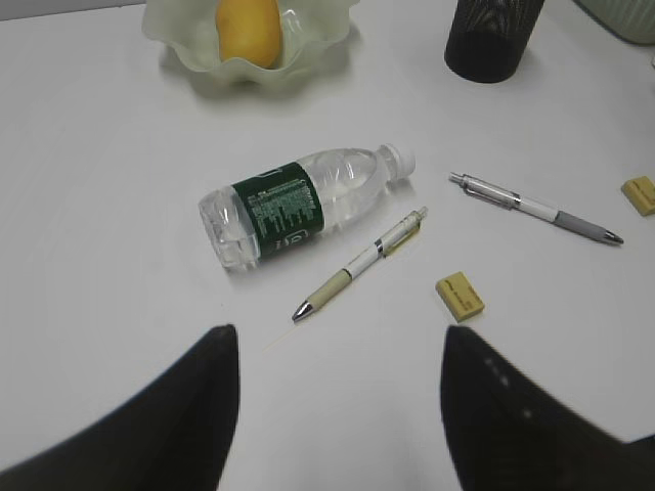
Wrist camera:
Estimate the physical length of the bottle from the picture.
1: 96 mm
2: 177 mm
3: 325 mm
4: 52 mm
2
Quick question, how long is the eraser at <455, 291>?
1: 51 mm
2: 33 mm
2
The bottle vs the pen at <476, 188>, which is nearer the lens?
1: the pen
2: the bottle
2
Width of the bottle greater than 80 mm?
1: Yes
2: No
2
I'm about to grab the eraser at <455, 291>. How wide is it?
23 mm.
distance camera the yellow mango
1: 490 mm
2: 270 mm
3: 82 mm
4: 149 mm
1
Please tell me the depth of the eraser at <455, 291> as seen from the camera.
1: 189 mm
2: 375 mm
2
